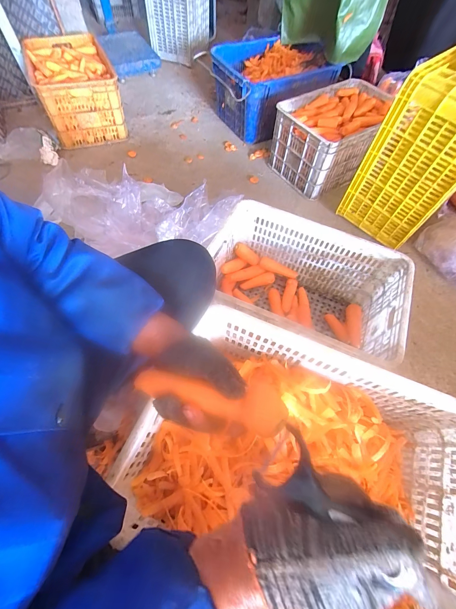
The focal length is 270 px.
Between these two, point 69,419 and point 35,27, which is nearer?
point 69,419

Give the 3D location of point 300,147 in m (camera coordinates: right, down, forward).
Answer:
(0.311, -0.674, 1.139)

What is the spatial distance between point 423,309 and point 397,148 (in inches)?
22.41

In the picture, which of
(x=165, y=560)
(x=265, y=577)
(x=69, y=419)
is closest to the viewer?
(x=265, y=577)

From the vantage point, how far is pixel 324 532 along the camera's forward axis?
19.5cm

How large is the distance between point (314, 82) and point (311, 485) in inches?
64.12

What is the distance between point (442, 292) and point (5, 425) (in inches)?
51.19

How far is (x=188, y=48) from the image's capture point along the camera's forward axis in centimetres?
167.5

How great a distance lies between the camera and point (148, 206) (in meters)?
0.96

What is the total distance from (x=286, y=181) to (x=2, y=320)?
4.369 feet

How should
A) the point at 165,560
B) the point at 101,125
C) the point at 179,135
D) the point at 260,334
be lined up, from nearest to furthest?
the point at 165,560 < the point at 260,334 < the point at 101,125 < the point at 179,135

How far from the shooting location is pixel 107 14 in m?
1.73

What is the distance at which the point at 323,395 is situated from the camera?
1.918ft

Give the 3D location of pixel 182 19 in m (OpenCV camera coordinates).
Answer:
(-0.280, -1.757, 1.636)

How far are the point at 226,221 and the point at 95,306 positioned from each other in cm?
52.3

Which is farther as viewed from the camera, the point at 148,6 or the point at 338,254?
the point at 148,6

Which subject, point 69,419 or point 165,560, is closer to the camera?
point 165,560

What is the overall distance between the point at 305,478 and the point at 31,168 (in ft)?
5.43

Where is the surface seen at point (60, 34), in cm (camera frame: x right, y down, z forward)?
(-88.4, -142.4, 140.0)

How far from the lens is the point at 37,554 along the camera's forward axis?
204mm

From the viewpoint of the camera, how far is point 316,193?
1.22 metres

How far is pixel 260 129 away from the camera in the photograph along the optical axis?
135.4cm

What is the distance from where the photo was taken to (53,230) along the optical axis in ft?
1.15
